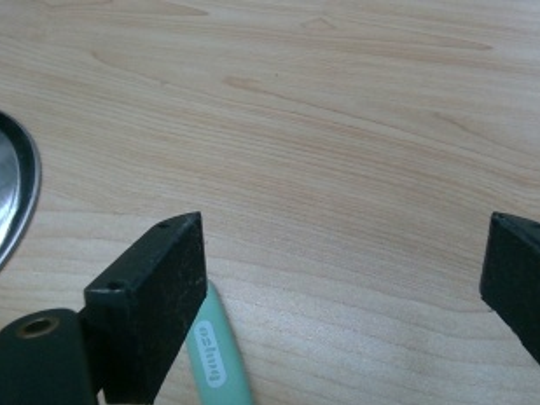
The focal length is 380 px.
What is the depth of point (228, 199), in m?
0.180
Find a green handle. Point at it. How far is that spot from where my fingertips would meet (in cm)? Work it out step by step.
Where the fingertips would meet: at (342, 231), depth ~ 11.2 cm
Green handle: at (217, 348), depth ~ 13.9 cm
Ahead = object depth - fingertip depth = 13.9 - 11.2 = 2.7 cm
Right of the fingertips ~ -4.4 cm
Down from the fingertips ~ 4.5 cm
Total distance = sqrt(ahead**2 + right**2 + down**2) = sqrt(2.7**2 + (-4.4)**2 + 4.5**2) = 6.8 cm
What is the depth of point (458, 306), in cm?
15.2
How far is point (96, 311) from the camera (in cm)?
6.4
